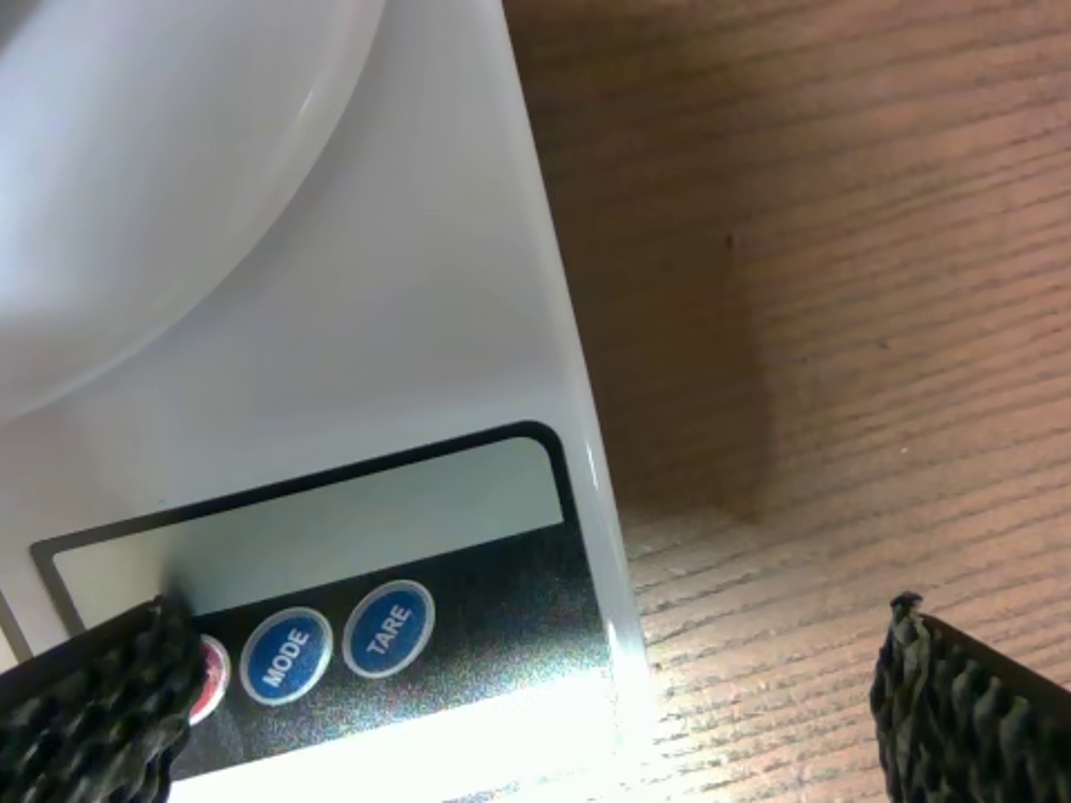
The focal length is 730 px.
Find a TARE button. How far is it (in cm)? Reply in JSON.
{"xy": [391, 621], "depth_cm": 9.8}
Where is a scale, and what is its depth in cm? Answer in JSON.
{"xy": [322, 469], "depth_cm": 9.2}
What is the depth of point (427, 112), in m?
0.09
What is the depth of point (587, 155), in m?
0.11
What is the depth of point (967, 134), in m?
0.12
